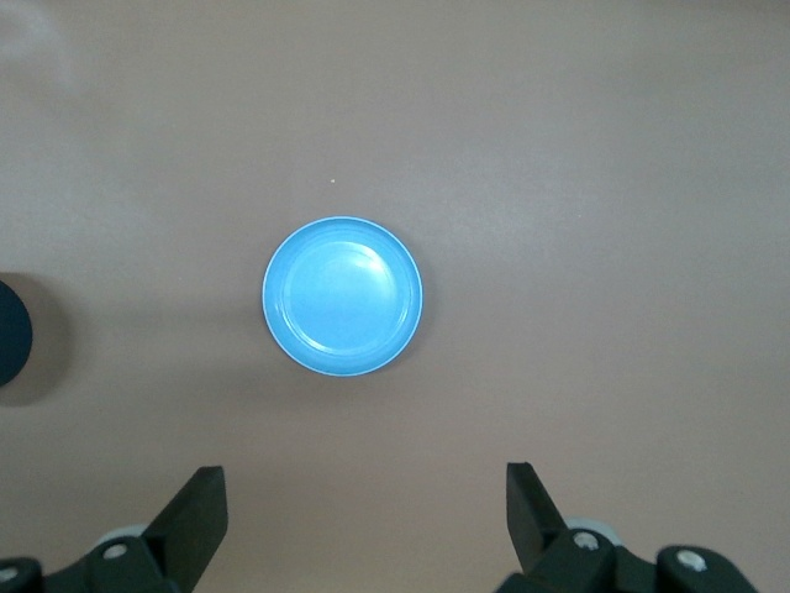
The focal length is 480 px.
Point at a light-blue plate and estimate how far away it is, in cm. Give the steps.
Pixel: (341, 281)
Edge pixels: (342, 216), (342, 376)
Size in pixels = 376 - 216 = 160 px
Real size: about 19.8 cm
Distance from the camera = focal length * real size / size in pixels = 480 * 19.8 / 160 = 59.4 cm
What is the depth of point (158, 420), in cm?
62.4
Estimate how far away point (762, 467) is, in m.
0.628
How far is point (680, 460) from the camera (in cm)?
62.7
